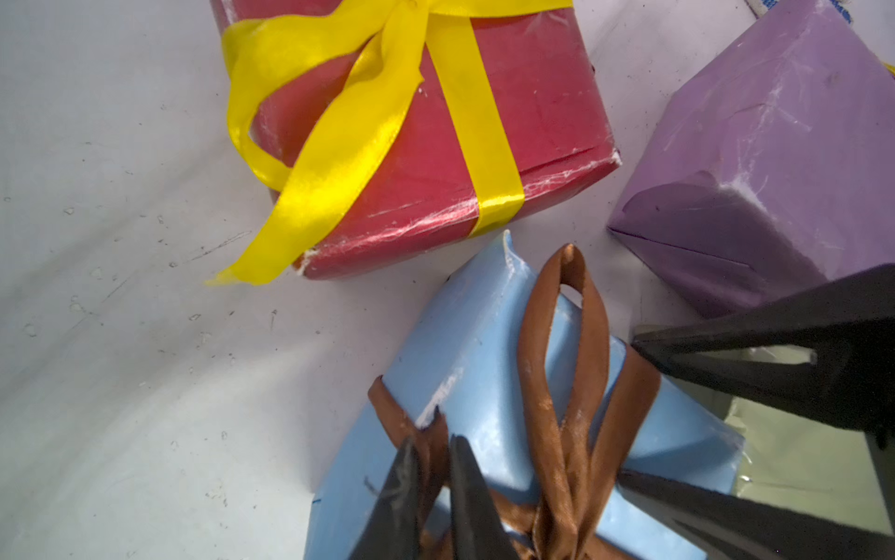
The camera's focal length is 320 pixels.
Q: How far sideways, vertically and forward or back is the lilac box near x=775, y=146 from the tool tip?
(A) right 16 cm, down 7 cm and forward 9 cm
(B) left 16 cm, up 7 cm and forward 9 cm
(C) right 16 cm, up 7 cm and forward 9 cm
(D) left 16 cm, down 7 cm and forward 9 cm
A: C
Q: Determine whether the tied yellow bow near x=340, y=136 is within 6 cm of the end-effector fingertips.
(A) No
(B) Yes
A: A
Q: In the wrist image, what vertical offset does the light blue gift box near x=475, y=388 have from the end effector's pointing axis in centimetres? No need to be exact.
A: Up 1 cm.
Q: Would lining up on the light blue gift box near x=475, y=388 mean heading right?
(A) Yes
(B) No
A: A
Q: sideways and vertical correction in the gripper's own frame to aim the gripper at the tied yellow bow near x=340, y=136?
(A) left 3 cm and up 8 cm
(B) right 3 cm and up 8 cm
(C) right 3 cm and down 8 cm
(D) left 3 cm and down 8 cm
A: A
